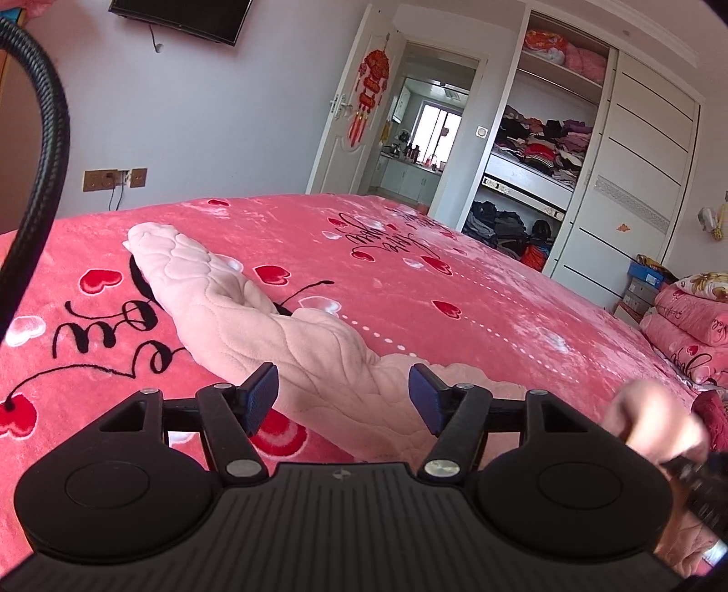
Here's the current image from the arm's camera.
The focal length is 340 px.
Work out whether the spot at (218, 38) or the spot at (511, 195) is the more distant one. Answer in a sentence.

As for the spot at (218, 38) and the spot at (511, 195), the farther away is the spot at (511, 195).

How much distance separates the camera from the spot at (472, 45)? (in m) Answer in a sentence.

The spot at (472, 45) has a depth from the camera of 2.22m.

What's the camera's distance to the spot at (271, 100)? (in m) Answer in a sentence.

From the viewpoint of this photo, the spot at (271, 100) is 1.74m away.

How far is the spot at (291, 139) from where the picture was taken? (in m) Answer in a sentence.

The spot at (291, 139) lies at roughly 2.07m from the camera.

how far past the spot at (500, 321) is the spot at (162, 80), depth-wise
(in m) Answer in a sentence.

The spot at (162, 80) is farther from the camera than the spot at (500, 321) by 0.54m.

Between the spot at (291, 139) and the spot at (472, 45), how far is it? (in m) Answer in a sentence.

distance from the spot at (472, 45) to the spot at (291, 139) is roughly 1.84m

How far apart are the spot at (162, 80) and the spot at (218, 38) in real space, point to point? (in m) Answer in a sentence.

The distance from the spot at (162, 80) to the spot at (218, 38) is 0.31m.

